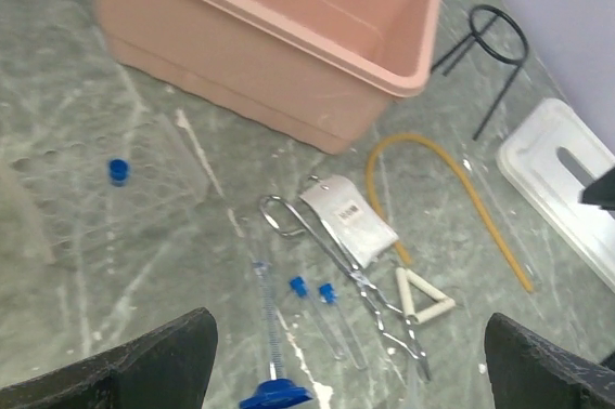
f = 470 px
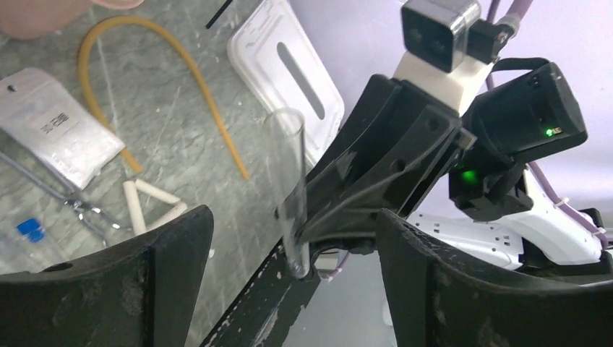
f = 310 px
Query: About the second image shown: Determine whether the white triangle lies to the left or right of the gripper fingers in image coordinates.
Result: left
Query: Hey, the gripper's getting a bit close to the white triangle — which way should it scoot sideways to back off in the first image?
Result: left
